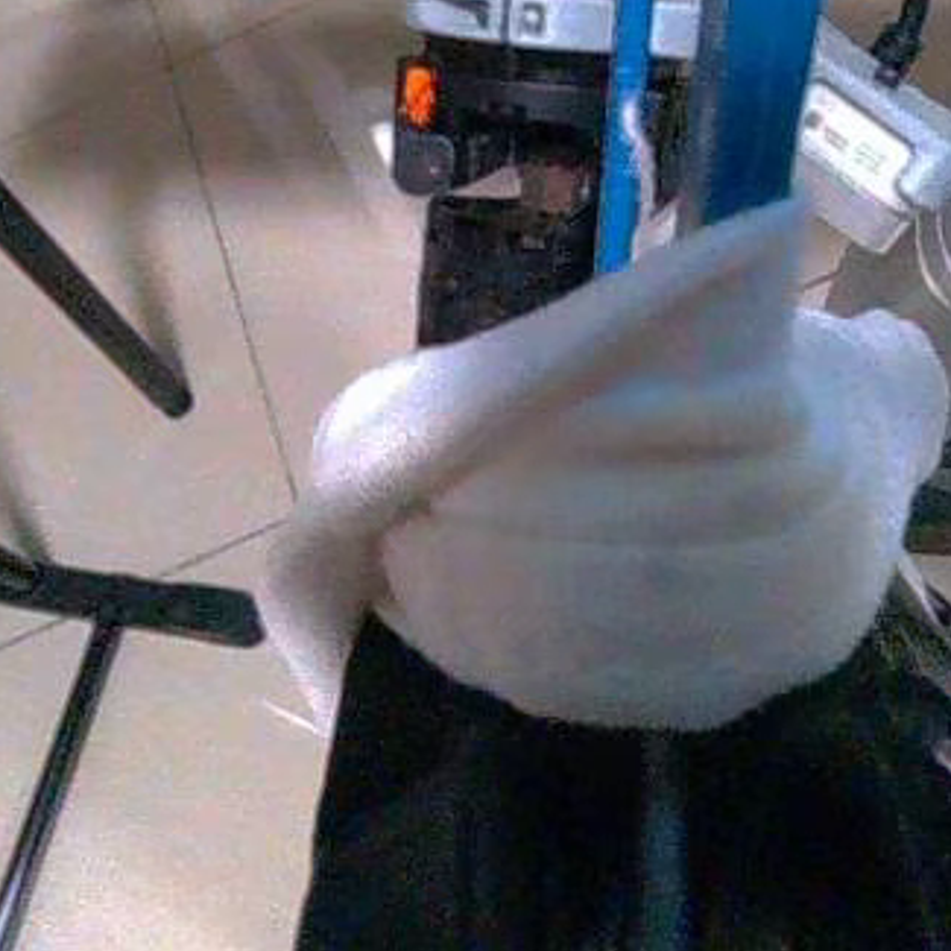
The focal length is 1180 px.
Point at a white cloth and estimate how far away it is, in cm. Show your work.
Pixel: (621, 507)
Edges: (528, 318), (702, 727)
Size in pixels = sqrt((702 - 528)**2 + (727 - 318)**2) = 444 px
Real size ~ 2.3 cm
Depth = focal length * real size / size in pixels = 1180 * 2.3 / 444 = 6.1 cm
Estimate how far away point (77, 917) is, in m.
0.83
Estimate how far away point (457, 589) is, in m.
0.06
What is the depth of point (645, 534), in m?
0.06
